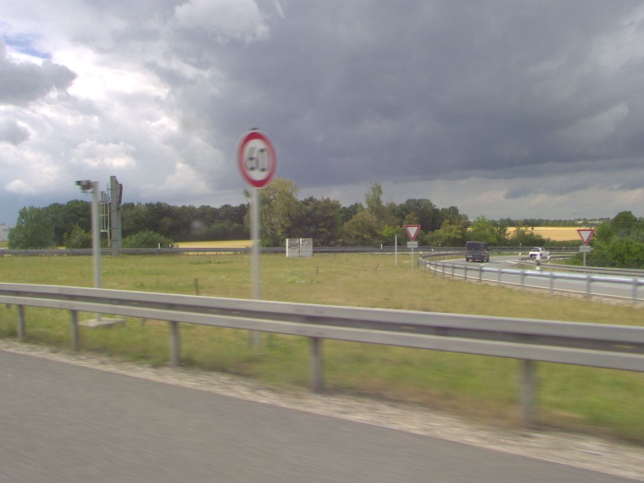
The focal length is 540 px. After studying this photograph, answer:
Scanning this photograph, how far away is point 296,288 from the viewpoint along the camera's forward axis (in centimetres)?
2026

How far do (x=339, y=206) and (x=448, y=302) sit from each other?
2389 inches

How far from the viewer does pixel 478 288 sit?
23.1 meters

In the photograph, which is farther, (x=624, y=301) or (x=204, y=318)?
(x=624, y=301)

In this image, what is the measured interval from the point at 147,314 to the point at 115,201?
49.1 meters

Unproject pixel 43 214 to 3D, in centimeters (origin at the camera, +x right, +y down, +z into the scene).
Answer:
(-3411, -320, 6600)

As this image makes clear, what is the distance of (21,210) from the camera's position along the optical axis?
212 ft

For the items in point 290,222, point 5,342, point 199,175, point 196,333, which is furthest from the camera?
point 290,222

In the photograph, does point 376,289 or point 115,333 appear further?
point 376,289

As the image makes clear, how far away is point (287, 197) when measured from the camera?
7178cm

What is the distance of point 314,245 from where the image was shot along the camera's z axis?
243 feet

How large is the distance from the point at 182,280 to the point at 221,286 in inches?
134

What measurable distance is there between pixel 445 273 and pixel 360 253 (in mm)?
33619

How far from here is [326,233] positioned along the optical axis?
7557 cm

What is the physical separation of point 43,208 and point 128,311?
67.4m

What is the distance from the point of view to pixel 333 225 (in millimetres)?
77865

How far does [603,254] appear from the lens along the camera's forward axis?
69.9 meters

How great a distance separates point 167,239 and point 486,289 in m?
51.4

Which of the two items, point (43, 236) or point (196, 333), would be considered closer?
point (196, 333)

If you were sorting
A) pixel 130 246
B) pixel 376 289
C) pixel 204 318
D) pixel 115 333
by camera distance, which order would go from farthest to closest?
pixel 130 246 → pixel 376 289 → pixel 115 333 → pixel 204 318

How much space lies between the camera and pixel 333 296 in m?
17.7

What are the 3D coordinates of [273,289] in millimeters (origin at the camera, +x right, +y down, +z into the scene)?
(-1701, 1625, 18885)

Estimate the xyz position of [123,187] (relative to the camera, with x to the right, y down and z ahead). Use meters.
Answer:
(-21.10, -5.51, 57.18)
